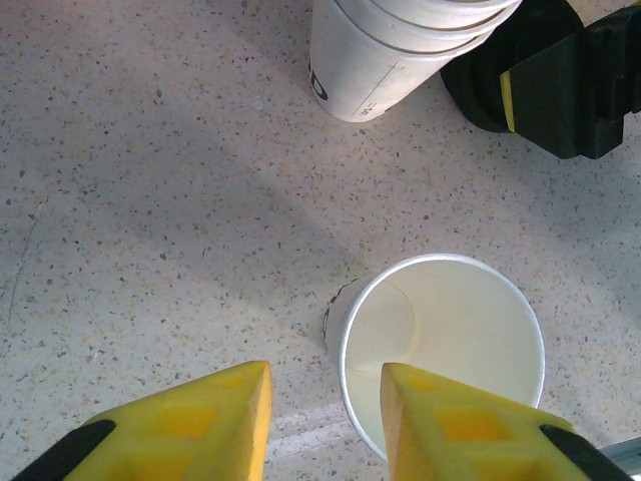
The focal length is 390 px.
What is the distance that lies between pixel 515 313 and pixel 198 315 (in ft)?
0.587

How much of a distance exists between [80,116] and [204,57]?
0.285 ft

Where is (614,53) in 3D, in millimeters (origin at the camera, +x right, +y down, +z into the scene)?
(125, -79, 164)

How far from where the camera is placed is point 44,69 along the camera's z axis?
240 mm

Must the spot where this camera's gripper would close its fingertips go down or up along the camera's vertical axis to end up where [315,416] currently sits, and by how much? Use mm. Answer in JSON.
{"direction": "down", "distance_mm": 80}

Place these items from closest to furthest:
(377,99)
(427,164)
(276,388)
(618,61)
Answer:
(618,61)
(377,99)
(276,388)
(427,164)

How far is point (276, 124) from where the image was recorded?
0.261 m

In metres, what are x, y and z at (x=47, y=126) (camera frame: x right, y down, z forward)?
(-0.169, -0.070, 0.238)

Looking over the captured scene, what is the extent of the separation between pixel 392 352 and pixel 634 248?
0.690 feet

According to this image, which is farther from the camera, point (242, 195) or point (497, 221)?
point (497, 221)

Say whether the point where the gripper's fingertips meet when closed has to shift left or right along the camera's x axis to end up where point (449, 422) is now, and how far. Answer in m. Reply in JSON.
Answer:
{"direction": "right", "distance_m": 0.022}

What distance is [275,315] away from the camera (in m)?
0.252

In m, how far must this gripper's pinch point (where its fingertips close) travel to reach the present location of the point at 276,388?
0.170

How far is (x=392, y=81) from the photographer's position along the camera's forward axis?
194mm

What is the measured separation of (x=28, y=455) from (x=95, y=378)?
54 millimetres

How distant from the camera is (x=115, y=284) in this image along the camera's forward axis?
0.238 meters

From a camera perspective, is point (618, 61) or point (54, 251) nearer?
point (618, 61)

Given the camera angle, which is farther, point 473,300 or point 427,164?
point 427,164

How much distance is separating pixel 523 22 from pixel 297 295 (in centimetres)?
22.2

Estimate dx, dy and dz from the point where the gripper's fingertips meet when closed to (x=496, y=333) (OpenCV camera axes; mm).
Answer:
(81, 9, 88)

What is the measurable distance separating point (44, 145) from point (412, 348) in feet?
0.879

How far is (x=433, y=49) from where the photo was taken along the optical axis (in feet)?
0.540

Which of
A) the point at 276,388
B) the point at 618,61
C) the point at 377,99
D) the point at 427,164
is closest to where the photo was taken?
the point at 618,61

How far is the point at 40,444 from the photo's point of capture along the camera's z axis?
22.5 cm

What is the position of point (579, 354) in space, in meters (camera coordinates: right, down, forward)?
(0.191, 0.084, 0.285)

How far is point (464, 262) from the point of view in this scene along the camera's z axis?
0.160 metres

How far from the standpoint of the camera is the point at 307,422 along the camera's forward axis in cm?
25.0
